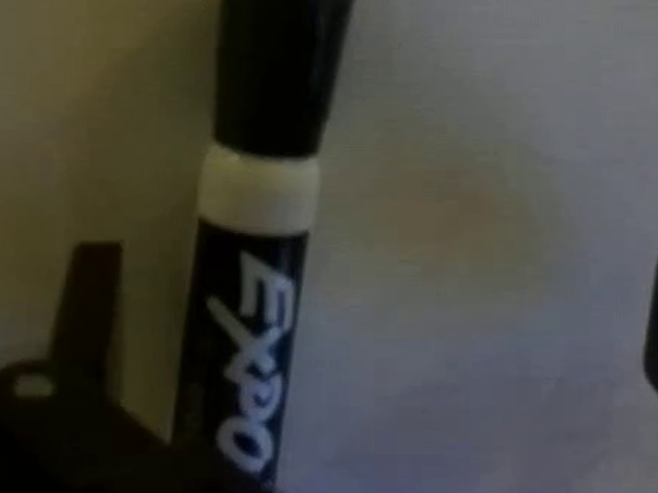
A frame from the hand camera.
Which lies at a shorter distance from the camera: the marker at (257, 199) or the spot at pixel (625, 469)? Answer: The marker at (257, 199).
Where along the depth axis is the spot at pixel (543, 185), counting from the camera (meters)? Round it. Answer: 0.18m.
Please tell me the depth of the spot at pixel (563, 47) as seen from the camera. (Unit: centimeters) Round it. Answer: 17cm.
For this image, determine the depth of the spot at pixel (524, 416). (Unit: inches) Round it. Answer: 7in.
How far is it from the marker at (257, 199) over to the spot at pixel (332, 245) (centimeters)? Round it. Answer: 2cm.
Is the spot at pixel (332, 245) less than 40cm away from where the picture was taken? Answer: Yes.
